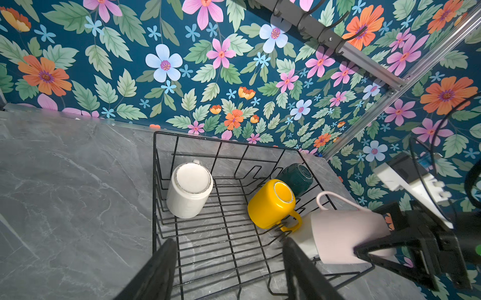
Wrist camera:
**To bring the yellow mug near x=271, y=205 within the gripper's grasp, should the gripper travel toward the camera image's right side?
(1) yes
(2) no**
1

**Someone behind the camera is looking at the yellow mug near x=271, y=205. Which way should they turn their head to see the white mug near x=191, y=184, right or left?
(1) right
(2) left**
2

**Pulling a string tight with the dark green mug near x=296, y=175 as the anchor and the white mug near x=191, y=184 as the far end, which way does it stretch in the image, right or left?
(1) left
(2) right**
1

